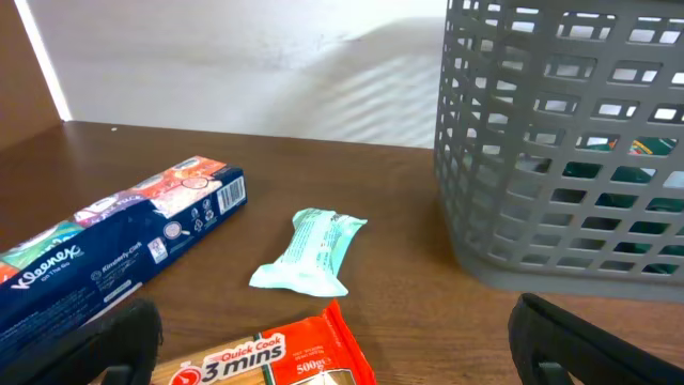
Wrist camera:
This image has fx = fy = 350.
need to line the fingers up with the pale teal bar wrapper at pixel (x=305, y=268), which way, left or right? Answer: That's left.
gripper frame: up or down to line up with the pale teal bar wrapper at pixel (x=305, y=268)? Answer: It's down in the gripper's frame.
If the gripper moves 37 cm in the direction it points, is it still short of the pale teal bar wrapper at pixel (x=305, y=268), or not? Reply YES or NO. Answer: NO
